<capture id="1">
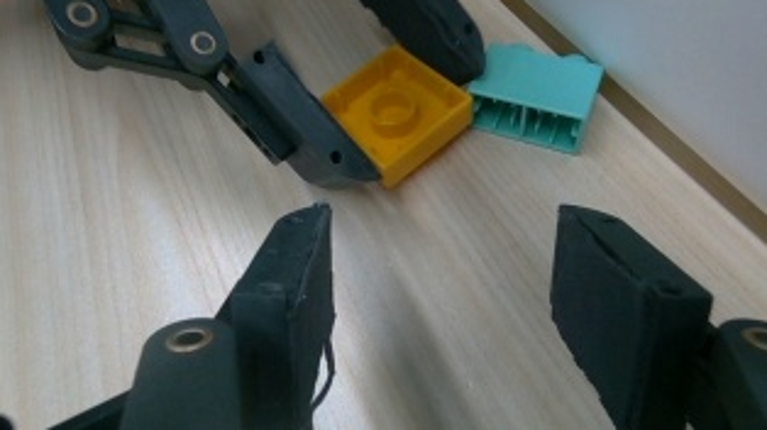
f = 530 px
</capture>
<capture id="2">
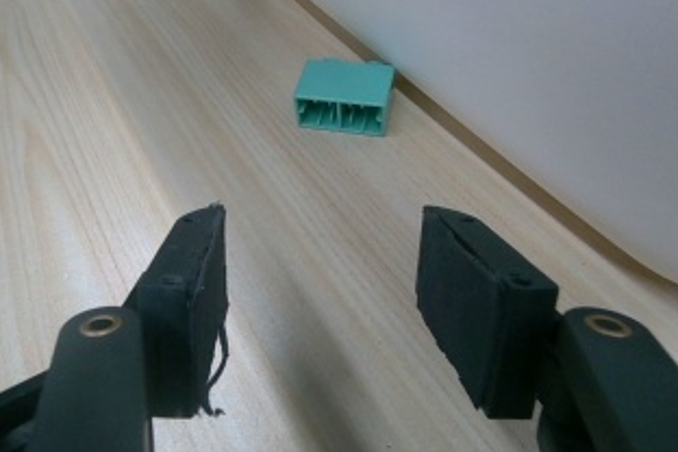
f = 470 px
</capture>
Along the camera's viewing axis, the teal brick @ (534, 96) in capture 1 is 14cm out.
